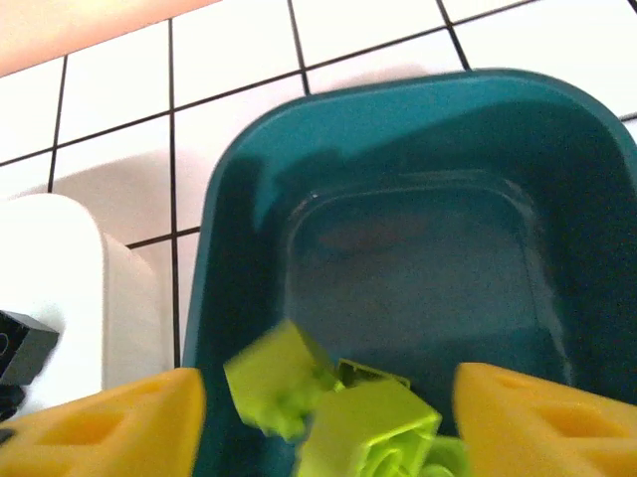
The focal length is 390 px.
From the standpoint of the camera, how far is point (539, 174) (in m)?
0.183

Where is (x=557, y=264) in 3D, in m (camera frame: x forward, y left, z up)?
(0.181, -0.111, -0.010)

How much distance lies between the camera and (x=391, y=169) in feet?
0.694

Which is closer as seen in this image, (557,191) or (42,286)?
(557,191)

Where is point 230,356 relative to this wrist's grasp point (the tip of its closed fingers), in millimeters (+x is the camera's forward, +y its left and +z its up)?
(73, 39, -14)

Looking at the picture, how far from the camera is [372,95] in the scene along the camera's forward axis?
0.169 meters

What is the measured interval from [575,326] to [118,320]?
20.0 cm

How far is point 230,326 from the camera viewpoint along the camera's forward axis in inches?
6.64

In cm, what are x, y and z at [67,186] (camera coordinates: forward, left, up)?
(28.1, 18.1, 4.1)

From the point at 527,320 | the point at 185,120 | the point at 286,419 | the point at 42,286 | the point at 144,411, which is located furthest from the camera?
the point at 185,120

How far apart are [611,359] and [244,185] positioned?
16.6 cm

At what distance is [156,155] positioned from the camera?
27.2 cm

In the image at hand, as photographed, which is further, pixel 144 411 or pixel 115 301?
pixel 115 301

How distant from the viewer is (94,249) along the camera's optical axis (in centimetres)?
17.4

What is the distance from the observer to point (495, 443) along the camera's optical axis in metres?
0.074

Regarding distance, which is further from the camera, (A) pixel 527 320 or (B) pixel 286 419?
(A) pixel 527 320

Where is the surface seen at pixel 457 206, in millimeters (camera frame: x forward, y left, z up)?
(205, -73, 19)

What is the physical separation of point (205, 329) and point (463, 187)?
0.147m

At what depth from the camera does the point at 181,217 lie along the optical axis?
24.9 centimetres

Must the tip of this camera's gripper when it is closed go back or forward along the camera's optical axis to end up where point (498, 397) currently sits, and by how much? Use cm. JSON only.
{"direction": "back", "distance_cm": 2.0}

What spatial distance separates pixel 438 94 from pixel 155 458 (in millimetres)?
162

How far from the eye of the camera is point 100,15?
12.65 inches

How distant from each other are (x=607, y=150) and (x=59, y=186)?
0.326 metres

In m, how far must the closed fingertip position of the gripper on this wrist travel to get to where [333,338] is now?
0.105

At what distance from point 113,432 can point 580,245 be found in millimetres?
180

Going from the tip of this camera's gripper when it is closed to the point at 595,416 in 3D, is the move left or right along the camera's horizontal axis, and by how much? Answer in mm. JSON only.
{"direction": "right", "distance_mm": 46}

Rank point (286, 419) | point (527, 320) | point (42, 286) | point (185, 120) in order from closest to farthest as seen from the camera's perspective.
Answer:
point (286, 419), point (527, 320), point (42, 286), point (185, 120)
